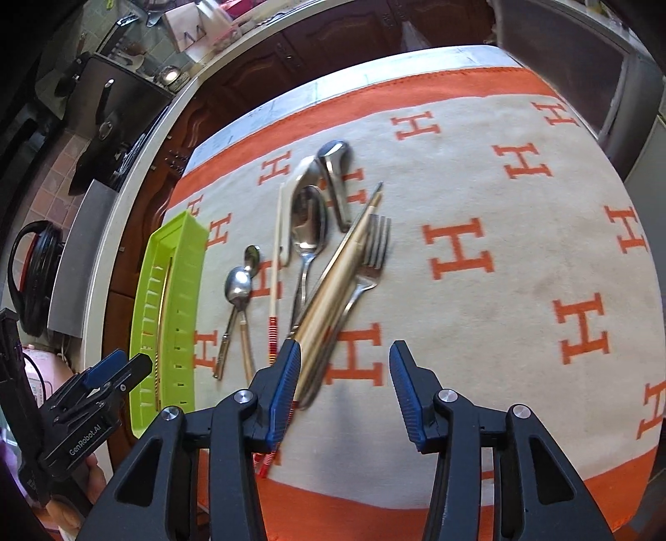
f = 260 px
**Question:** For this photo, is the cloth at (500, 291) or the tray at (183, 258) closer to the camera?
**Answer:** The cloth, by the look of it.

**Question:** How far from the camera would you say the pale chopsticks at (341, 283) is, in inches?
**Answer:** It's 8 in away.

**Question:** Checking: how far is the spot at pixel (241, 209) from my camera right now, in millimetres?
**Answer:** Around 288 mm.

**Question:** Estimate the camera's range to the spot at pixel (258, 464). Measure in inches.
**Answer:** Its depth is about 7 in.

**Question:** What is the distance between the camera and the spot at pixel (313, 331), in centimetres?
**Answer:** Estimated at 19 cm.

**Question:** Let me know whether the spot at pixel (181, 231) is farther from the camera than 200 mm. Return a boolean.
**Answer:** True

